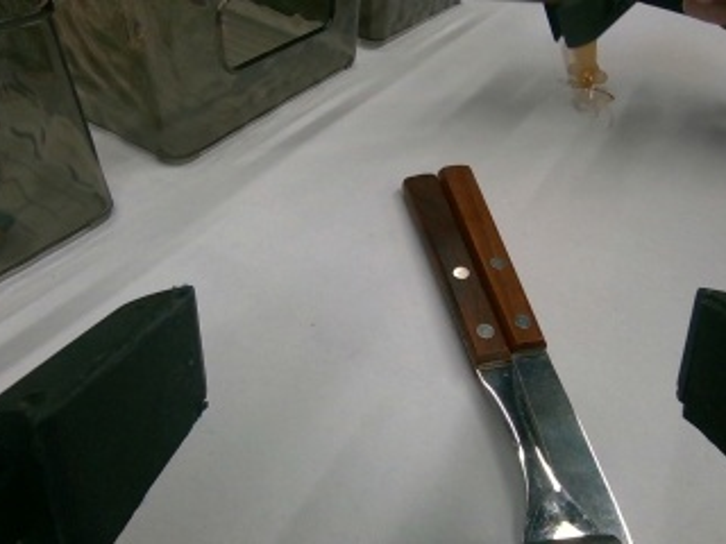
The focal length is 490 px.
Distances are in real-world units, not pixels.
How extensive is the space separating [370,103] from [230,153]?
9.0 cm

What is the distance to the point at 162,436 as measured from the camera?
7.5cm

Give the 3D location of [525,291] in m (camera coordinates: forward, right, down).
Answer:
(0.193, 0.065, 0.008)

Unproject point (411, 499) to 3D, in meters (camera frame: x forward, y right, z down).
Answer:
(0.136, 0.014, 0.063)

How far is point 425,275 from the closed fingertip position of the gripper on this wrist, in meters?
0.08

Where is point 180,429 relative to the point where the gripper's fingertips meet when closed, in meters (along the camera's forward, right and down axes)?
(-0.033, -0.046, 0.017)

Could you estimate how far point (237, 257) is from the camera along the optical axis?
191mm

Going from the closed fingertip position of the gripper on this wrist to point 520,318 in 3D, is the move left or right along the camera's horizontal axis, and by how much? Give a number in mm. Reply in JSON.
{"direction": "right", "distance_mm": 38}

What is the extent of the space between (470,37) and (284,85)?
174 mm

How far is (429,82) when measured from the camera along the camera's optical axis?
30.4 centimetres

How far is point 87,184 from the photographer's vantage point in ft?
0.60

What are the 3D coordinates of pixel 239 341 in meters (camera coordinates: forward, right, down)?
(0.166, -0.041, 0.023)

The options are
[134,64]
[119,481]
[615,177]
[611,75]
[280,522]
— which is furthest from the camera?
[611,75]

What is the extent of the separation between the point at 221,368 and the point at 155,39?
0.12 metres

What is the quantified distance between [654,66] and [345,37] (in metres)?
0.25

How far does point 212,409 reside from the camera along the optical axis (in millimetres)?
149

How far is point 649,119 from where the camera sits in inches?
11.95

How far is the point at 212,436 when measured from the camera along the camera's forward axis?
0.472 ft

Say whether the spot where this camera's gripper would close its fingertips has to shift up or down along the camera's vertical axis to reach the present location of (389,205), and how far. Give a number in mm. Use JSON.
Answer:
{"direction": "up", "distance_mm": 38}

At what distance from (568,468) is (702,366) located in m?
0.08

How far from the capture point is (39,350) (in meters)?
0.16

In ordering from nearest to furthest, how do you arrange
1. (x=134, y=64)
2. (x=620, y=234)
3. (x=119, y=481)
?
(x=119, y=481) → (x=134, y=64) → (x=620, y=234)

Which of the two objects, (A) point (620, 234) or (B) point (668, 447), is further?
(A) point (620, 234)

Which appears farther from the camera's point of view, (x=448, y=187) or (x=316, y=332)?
(x=448, y=187)

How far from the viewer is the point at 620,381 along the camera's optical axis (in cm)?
16.7

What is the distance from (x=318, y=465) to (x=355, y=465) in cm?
1.0

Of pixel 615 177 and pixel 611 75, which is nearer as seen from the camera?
pixel 615 177
